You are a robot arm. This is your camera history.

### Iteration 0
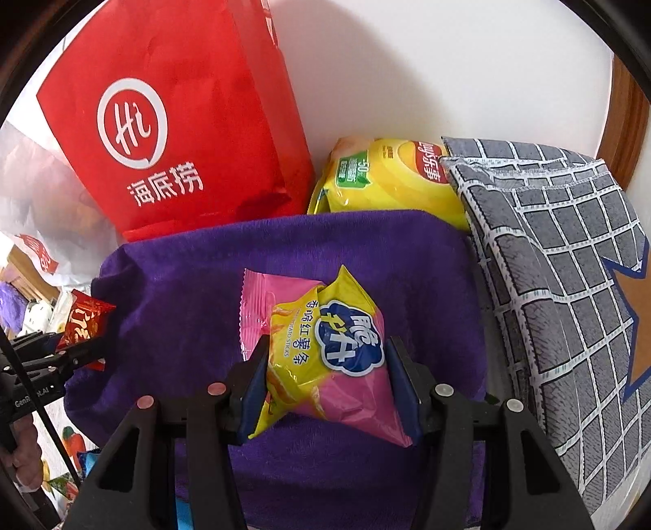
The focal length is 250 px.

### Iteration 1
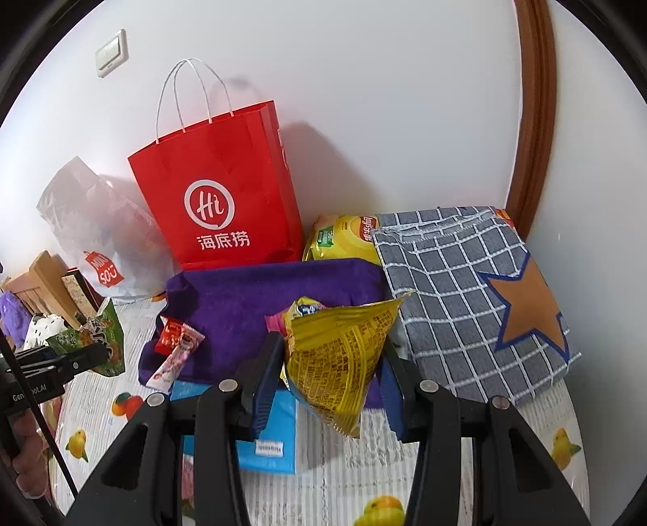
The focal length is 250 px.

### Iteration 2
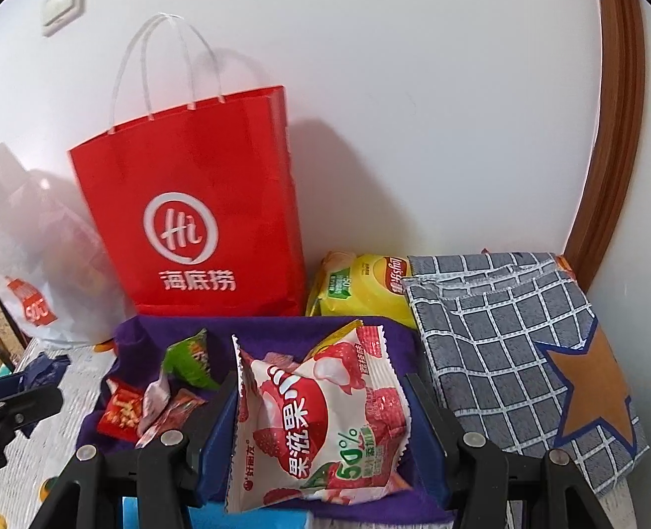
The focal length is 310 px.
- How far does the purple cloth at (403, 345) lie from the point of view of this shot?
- 30.7 cm
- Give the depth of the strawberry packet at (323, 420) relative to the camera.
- 9.0 cm
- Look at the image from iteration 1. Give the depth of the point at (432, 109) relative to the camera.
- 33.2 cm
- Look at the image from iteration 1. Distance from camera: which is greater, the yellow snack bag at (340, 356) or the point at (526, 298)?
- the point at (526, 298)
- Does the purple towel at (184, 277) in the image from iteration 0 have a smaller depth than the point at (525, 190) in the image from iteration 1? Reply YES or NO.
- YES
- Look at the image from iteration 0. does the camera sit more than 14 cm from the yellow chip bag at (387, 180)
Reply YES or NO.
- YES
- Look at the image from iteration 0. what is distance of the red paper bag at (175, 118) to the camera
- 12.1 cm
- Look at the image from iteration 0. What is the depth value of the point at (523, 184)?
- 16.2 cm
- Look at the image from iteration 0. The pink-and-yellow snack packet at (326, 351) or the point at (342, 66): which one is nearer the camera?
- the pink-and-yellow snack packet at (326, 351)
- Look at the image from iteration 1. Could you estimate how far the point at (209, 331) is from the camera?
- 34.8 cm
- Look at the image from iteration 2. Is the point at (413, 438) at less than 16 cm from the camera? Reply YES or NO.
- YES
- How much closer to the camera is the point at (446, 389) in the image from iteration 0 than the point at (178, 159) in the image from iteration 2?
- 16.7 cm
